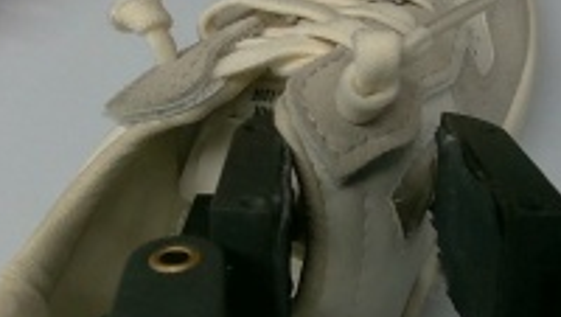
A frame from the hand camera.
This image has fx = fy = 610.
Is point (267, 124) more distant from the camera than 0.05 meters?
yes
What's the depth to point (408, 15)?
Somewhere near 0.113 meters.
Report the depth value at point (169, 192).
0.113 meters, roughly.
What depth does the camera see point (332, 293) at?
0.089 meters, roughly.
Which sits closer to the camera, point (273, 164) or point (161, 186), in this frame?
Going with point (273, 164).
